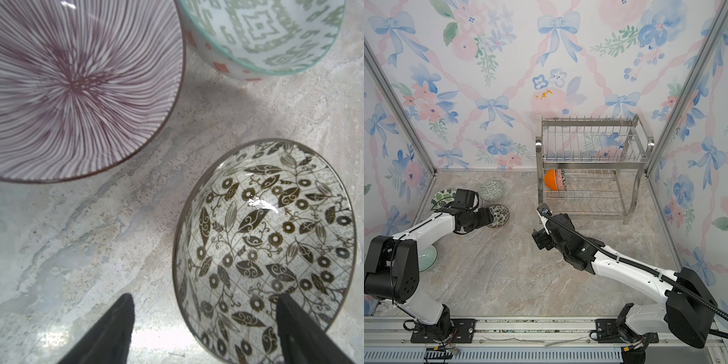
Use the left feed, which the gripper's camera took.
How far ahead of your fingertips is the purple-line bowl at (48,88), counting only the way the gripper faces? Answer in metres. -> ~0.065 m
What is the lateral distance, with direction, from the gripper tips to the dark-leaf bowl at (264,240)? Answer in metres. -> Right by 0.047 m
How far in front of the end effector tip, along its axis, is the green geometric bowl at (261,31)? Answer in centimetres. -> ~13.2 cm
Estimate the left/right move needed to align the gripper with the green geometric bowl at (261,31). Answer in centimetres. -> Right by 4.4 cm
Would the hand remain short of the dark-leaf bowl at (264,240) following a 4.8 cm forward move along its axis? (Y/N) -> Y
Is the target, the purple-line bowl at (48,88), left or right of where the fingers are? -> Left
